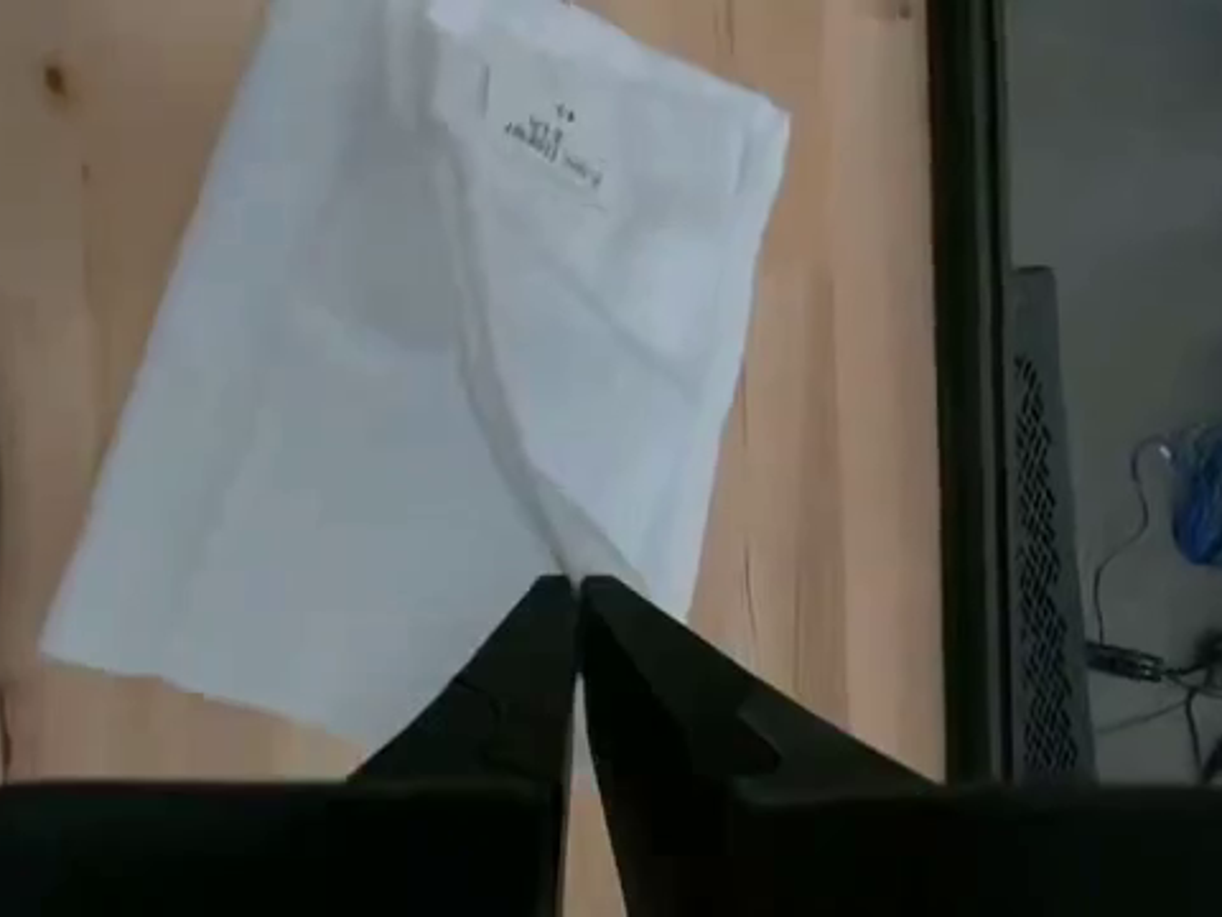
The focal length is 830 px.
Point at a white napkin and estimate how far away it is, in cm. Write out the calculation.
Pixel: (423, 419)
Edges: (169, 292), (716, 445)
Apparent size = sqrt((716 - 169)^2 + (445 - 292)^2) = 568 px
Actual size ≈ 18.8 cm
Depth = focal length * actual size / apparent size = 830 * 18.8 / 568 = 27.5 cm
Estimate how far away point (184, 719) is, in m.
0.23
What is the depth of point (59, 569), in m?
0.22
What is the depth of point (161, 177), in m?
0.23
